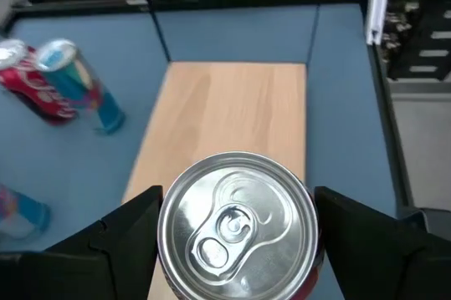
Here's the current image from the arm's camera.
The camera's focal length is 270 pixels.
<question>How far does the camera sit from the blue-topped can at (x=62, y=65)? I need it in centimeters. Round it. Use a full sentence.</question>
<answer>The estimated depth of the blue-topped can at (x=62, y=65) from the camera is 31 centimeters.</answer>
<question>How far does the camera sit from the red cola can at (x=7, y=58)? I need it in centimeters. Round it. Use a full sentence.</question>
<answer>The estimated depth of the red cola can at (x=7, y=58) from the camera is 35 centimeters.</answer>
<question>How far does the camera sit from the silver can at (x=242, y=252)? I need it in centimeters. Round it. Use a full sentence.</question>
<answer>The estimated depth of the silver can at (x=242, y=252) from the camera is 9 centimeters.</answer>
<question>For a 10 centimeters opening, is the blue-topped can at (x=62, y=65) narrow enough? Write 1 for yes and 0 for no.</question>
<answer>1</answer>
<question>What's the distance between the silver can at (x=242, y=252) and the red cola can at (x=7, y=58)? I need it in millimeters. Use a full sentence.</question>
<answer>The silver can at (x=242, y=252) and the red cola can at (x=7, y=58) are 413 millimeters apart.</answer>
